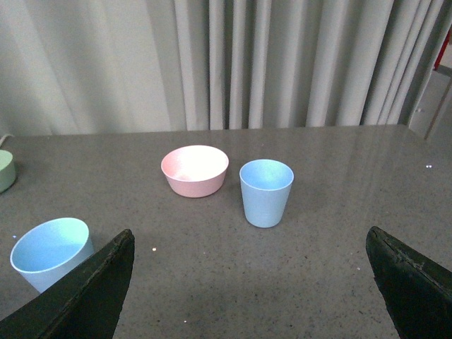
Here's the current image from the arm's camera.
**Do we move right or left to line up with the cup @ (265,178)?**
right

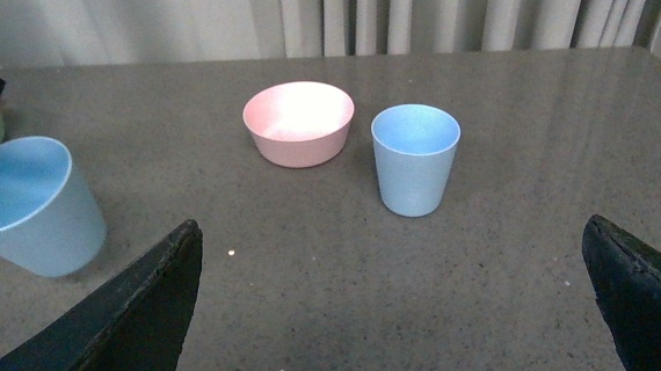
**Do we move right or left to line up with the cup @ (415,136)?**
right

